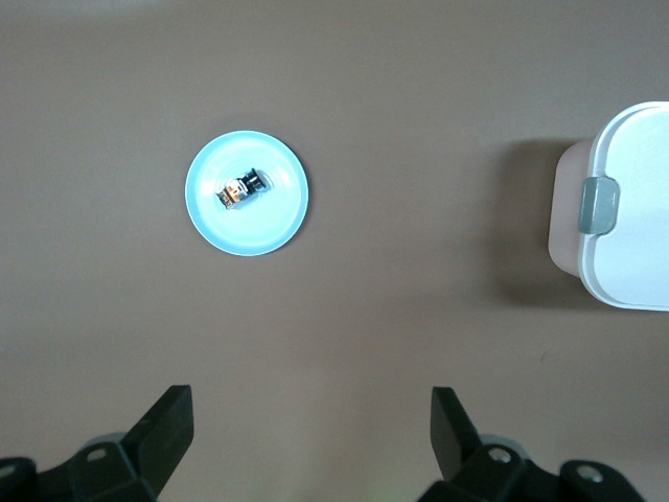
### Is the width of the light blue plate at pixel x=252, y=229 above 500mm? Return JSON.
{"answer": false}

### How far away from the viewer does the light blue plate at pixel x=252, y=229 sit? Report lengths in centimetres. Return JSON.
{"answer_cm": 61.9}

